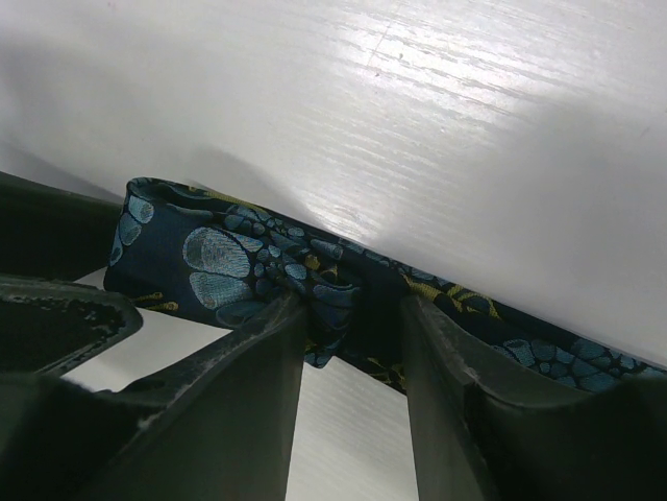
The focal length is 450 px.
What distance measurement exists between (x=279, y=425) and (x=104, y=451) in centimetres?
7.0

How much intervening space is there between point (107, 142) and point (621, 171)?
0.618 feet

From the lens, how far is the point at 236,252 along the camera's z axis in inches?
5.65

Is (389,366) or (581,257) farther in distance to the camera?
(389,366)

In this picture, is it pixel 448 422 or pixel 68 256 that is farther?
pixel 68 256

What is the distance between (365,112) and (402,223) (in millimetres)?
38

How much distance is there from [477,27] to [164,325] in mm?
167

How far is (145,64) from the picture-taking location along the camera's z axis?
174 millimetres

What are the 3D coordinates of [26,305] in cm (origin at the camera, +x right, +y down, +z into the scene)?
(-8.1, 1.4, 12.3)

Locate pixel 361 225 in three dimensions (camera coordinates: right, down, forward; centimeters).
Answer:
(1.0, -0.8, 15.5)

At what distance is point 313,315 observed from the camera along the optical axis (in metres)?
0.15

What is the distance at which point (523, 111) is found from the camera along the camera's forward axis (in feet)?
0.42

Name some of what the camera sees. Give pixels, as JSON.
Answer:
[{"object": "tie", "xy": [226, 262]}]

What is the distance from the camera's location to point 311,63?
14.9 centimetres

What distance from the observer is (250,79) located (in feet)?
0.52

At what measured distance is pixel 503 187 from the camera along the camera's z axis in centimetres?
13.4

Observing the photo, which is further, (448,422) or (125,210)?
(125,210)

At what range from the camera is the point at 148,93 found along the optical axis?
0.580ft
